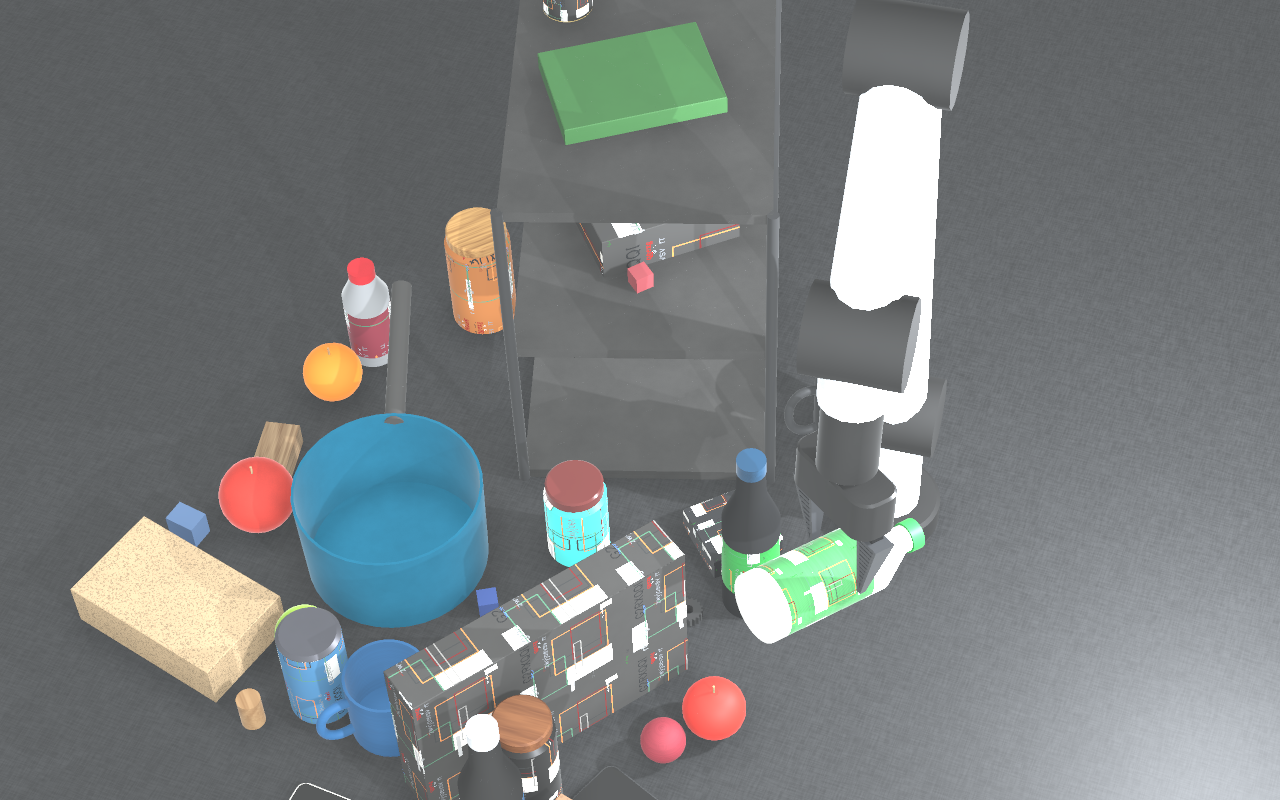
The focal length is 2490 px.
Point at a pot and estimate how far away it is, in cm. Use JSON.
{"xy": [392, 507], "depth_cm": 270.7}
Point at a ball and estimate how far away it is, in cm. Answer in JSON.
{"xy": [663, 740], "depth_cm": 246.2}
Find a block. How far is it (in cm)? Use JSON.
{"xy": [188, 523], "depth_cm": 266.8}
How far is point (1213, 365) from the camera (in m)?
2.805
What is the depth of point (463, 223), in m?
2.784
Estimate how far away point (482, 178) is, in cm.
303.1
